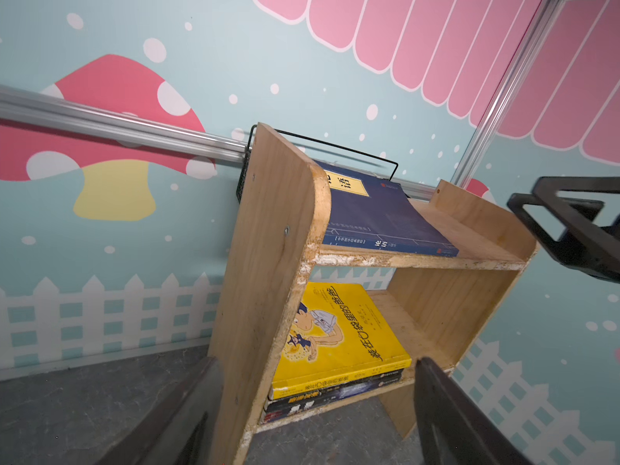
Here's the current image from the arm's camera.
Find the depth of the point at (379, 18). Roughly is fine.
49 centimeters
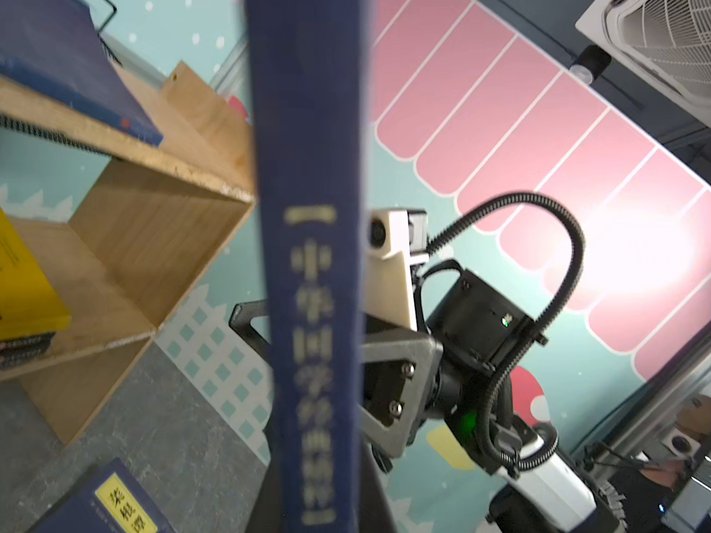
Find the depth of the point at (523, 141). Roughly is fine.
71 centimeters
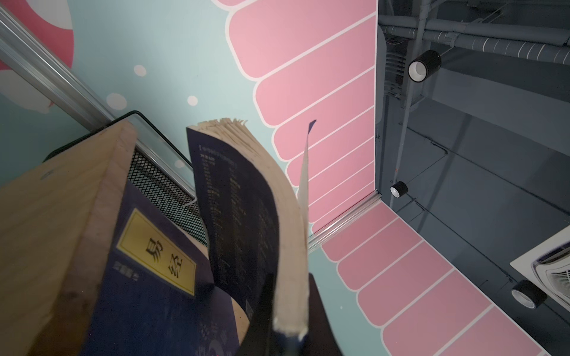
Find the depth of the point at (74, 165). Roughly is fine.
15 centimeters
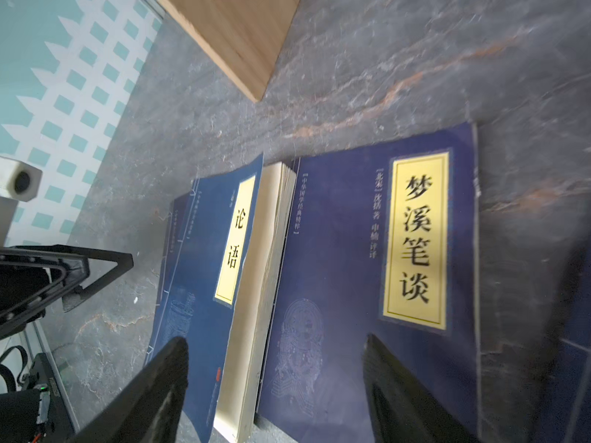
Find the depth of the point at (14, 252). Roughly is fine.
15 centimeters
